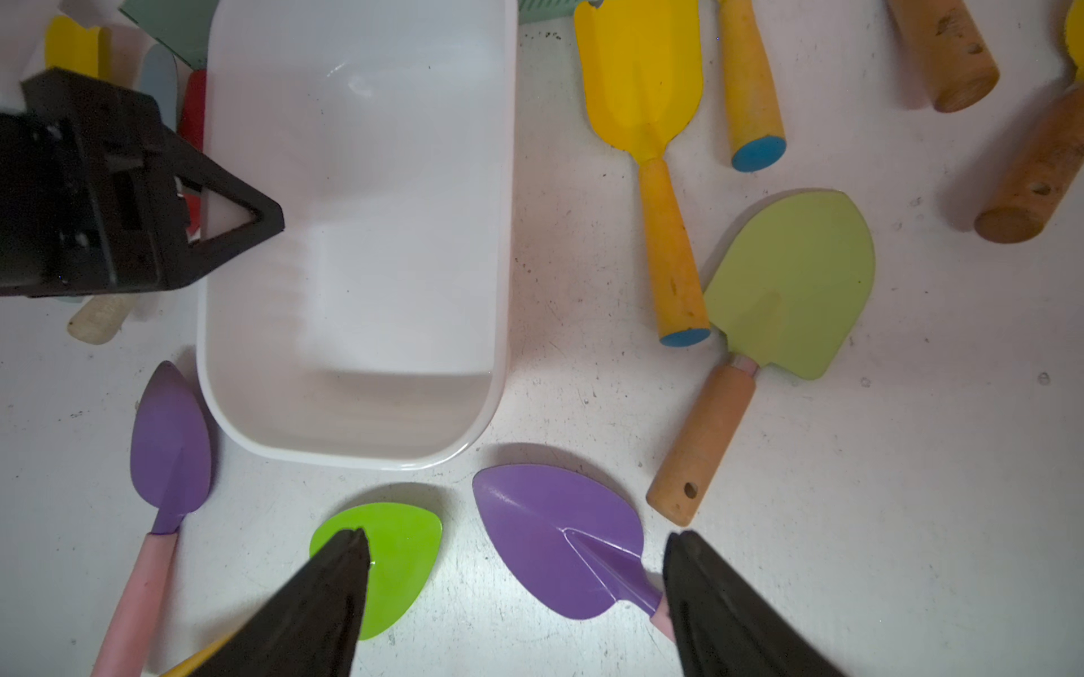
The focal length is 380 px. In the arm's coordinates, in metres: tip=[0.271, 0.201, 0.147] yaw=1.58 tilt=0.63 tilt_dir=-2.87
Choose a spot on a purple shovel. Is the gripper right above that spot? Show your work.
Purple shovel: pixel (556, 539)
Spot straight below the gripper: (567, 461)
Gap right in the picture ≈ -0.005 m
Gap up in the picture ≈ -0.041 m
Picture right, in the arm's axes = (cos(yaw), sin(yaw)) = (cos(1.58), sin(1.58)) = (-0.009, 1.000)
Picture up, in the arm's axes = (-sin(yaw), cos(yaw)) = (-1.000, -0.009)
Move = gap right × picture right + gap up × picture up = -0.005 × (-0.009, 1.000) + (-0.041) × (-1.000, -0.009) = (0.041, -0.005) m
New position = tip + move = (0.271, 0.201) + (0.041, -0.005) = (0.312, 0.196) m
Length of the move = √(0.041² + (-0.005)²) = 0.041 m
Lined up (within 0.02 m)? 0.041 ≥ 0.02, so no
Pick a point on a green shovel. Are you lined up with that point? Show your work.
Green shovel: pixel (381, 562)
Spot straight below the gripper: (567, 461)
Gap right in the picture ≈ -0.117 m
Gap up in the picture ≈ -0.063 m
Picture right, in the arm's axes = (cos(yaw), sin(yaw)) = (cos(1.58), sin(1.58)) = (-0.009, 1.000)
Picture up, in the arm's axes = (-sin(yaw), cos(yaw)) = (-1.000, -0.009)
Move = gap right × picture right + gap up × picture up = -0.117 × (-0.009, 1.000) + (-0.063) × (-1.000, -0.009) = (0.064, -0.116) m
New position = tip + move = (0.271, 0.201) + (0.064, -0.116) = (0.335, 0.085) m
Length of the move = √(0.064² + (-0.116)²) = 0.132 m
Lined up (within 0.02 m)? 0.132 ≥ 0.02, so no
